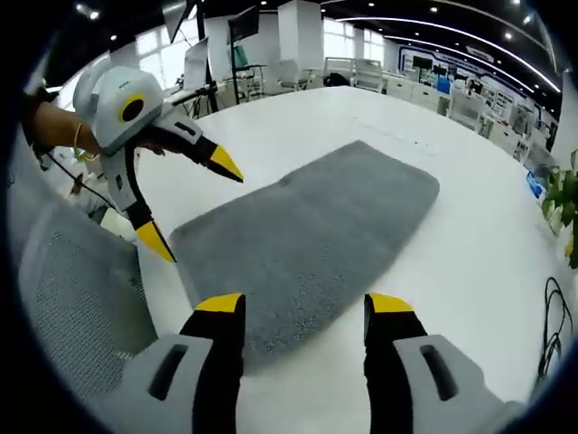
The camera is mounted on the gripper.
Prompt: whether the spot at pixel (425, 192) is farther from the viewer than the spot at pixel (423, 263)
Write 1 for yes and 0 for no.
Response: 1

Prompt: whether the spot at pixel (210, 160) is farther from the viewer than the spot at pixel (284, 55)
Write 1 for yes and 0 for no.
Response: 0

Prompt: whether the spot at pixel (390, 248) is farther from the viewer than the spot at pixel (310, 306)
Write 1 for yes and 0 for no.
Response: 1

